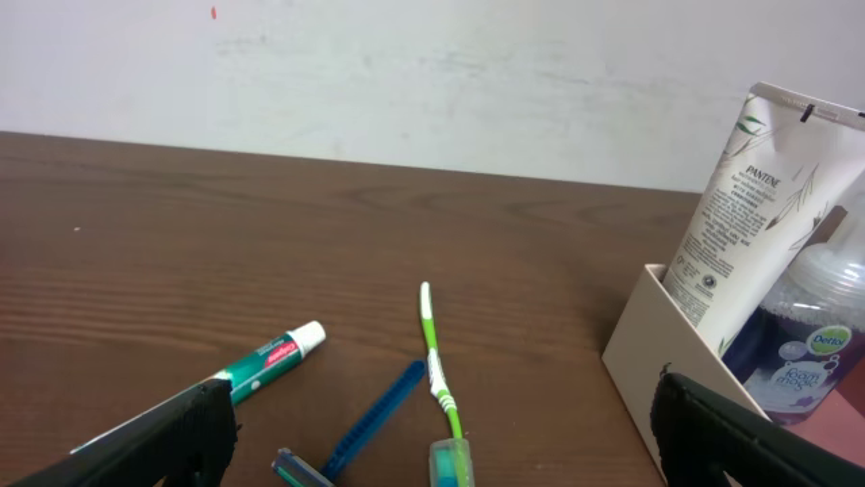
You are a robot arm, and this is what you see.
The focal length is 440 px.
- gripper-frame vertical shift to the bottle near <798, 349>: 10.2 cm down
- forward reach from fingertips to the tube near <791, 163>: 14.1 cm
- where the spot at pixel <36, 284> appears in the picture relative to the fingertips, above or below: above
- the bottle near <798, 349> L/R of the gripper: right
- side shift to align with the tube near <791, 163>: 17.7 cm right
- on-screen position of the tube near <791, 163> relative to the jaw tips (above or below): above
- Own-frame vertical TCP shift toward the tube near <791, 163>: up
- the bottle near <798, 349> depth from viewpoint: 26.5 cm
